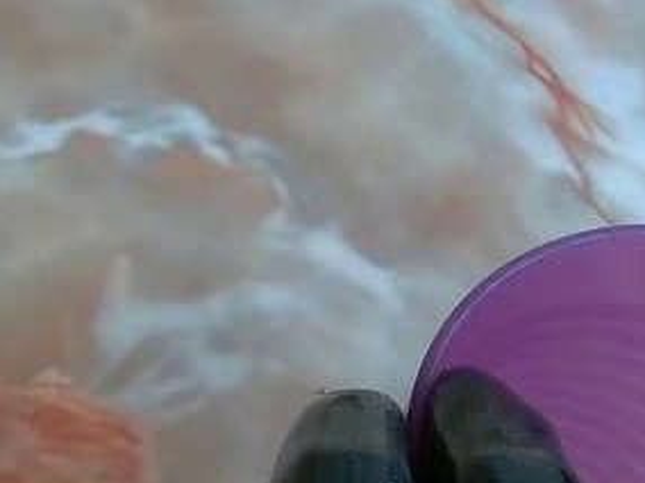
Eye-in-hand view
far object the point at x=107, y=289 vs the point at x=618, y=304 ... The point at x=107, y=289.
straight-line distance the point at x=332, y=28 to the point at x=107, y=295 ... 13.0 cm.
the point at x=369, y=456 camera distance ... 7.4 cm.
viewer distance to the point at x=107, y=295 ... 21.8 cm.
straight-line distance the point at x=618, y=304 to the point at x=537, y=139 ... 17.0 cm.
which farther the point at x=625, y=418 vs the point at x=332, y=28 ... The point at x=332, y=28.
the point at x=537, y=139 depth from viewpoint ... 29.1 cm.
